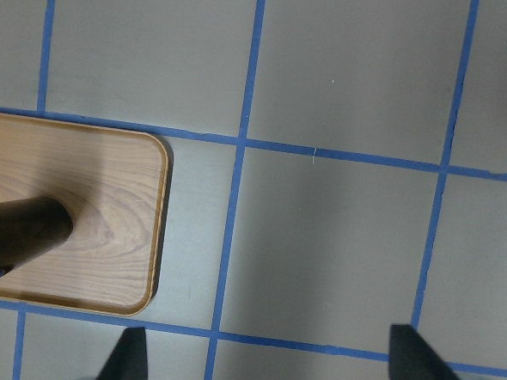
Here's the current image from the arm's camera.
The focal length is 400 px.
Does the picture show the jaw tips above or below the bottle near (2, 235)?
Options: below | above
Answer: below
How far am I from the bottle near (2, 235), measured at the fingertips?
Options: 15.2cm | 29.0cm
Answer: 29.0cm
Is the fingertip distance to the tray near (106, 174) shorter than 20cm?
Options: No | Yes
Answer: No
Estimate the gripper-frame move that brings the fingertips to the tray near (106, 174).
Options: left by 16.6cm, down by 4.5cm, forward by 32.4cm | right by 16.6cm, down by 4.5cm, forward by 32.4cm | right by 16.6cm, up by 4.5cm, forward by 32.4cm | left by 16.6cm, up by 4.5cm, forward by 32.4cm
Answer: left by 16.6cm, up by 4.5cm, forward by 32.4cm
